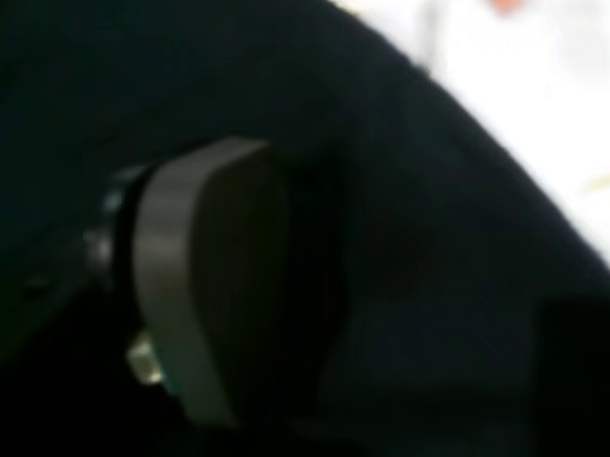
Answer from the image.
What is the Euclidean distance between the surface at column 203, row 47 and the surface at column 452, row 119?
=> roughly 4.4 cm
Nearer to camera: the surface at column 497, row 386, or the surface at column 203, row 47?
=> the surface at column 497, row 386
Tell me how far it is between the surface at column 497, row 386 and the surface at column 560, row 365.
=> roughly 1.0 cm
What's the distance from my viewpoint to the surface at column 594, row 4?
=> roughly 11.2 cm
How far away does the surface at column 321, row 244 sit from the point where this was shot?
=> roughly 10.8 cm
